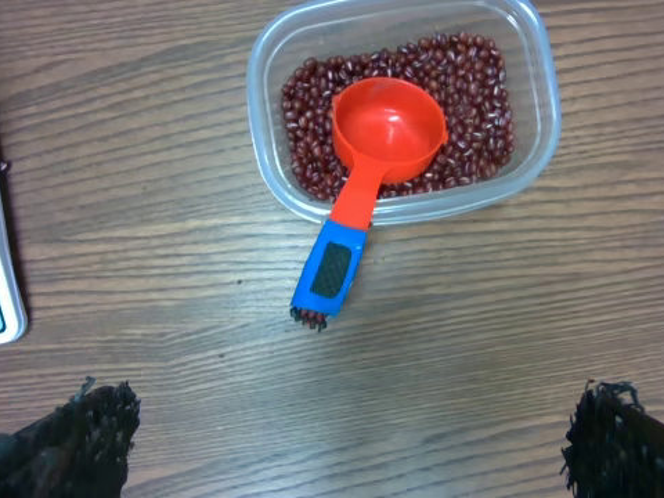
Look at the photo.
Q1. Is distance camera to the point at x=461, y=266 smaller than 70 centimeters?
A1. Yes.

Q2. How far back from the lens is the point at x=98, y=364? A rough figure will do.
A2. 31 centimeters.

Q3. how about the point at x=21, y=383, is it farther than 20 centimeters from the camera
A3. Yes.

Q4. Find the distance between the point at x=548, y=44 and the camera. A rough figure will do.
A4. 22 centimeters.

Q5. Need depth of the point at x=455, y=316 from the camera. A rough figure will do.
A5. 30 centimeters.

Q6. Compare the point at x=318, y=307 with the point at x=601, y=475: which one is closer to the camera?
A6. The point at x=601, y=475.

